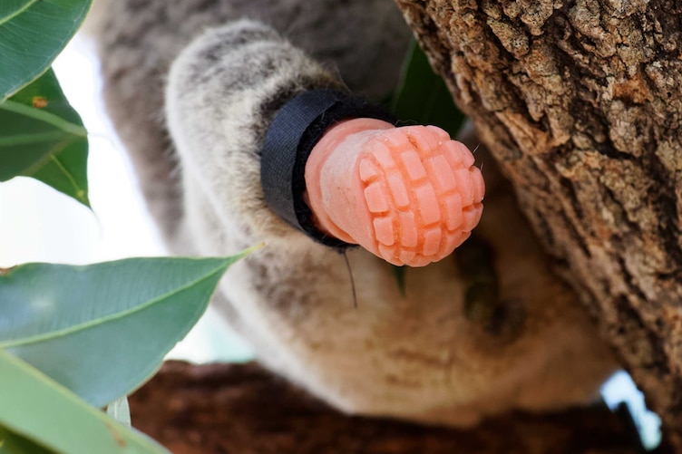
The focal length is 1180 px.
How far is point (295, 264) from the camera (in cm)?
44.8
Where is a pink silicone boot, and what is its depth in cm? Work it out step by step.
Pixel: (394, 190)
Edge pixels: (307, 165), (480, 214)
Size in the image = sqrt((480 - 307)^2 + (214 - 165)^2) = 180 px
Real size ≈ 4.7 cm
Depth = focal length * real size / size in the image = 1180 * 4.7 / 180 = 30.8 cm
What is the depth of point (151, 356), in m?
0.29
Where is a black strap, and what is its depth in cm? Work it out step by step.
Pixel: (298, 148)
Edge pixels: (280, 217), (327, 90)
Size in the image = sqrt((327 - 280)^2 + (217 - 90)^2) = 135 px
Real size ≈ 4.2 cm
Depth = focal length * real size / size in the image = 1180 * 4.2 / 135 = 36.7 cm
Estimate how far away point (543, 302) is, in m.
0.48
